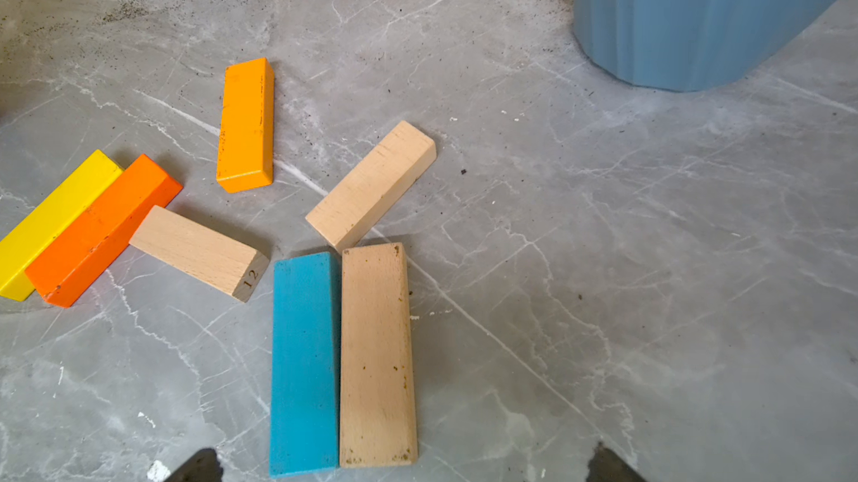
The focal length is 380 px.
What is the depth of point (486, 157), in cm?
21.1
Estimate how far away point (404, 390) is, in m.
0.157
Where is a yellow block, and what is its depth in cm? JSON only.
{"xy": [5, 263], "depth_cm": 21.9}
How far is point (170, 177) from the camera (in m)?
0.227
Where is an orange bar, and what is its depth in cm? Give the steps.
Pixel: (76, 258)
Endpoints: (82, 213), (122, 251)
Size in the image = sqrt((122 - 82)**2 + (251 - 213)**2) = 55 px
Actual size ~ 3.1 cm
Distance = focal length * actual size / size in the image = 380 * 3.1 / 55 = 21.4 cm
